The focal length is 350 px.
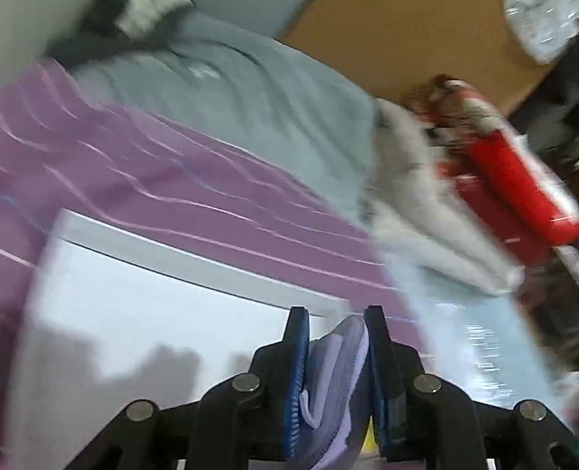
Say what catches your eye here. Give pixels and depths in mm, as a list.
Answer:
- grey quilt (246, 106): 574 mm
- lavender sock (330, 400): 86 mm
- brown board (439, 4): 775 mm

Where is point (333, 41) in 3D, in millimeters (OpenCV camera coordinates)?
(111, -546, 866)

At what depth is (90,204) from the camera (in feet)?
0.82

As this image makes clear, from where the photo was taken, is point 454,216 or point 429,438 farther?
point 454,216

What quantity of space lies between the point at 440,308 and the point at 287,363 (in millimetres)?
615

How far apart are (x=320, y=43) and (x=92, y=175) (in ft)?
2.71

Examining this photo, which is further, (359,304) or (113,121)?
(359,304)

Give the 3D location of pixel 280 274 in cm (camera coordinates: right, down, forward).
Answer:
(-0.9, 3.8, 33.5)

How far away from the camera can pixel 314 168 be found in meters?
0.64

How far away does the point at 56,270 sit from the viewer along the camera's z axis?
0.22 metres

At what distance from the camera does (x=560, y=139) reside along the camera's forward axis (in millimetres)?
2600

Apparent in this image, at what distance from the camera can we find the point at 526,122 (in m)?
0.97

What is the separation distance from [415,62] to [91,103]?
0.91m

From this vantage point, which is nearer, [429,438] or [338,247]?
[429,438]

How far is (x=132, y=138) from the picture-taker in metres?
0.32

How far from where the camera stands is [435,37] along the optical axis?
846 millimetres

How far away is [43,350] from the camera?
18.2 centimetres

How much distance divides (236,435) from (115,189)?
261 mm
